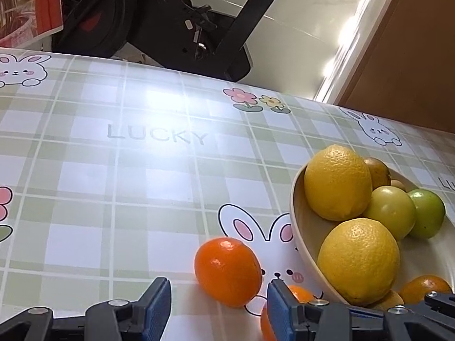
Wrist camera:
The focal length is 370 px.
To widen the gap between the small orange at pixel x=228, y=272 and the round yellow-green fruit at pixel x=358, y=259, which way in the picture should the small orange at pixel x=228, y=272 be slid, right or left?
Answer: Left.
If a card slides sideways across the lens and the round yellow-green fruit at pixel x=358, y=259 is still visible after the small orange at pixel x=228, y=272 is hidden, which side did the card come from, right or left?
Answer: Left.
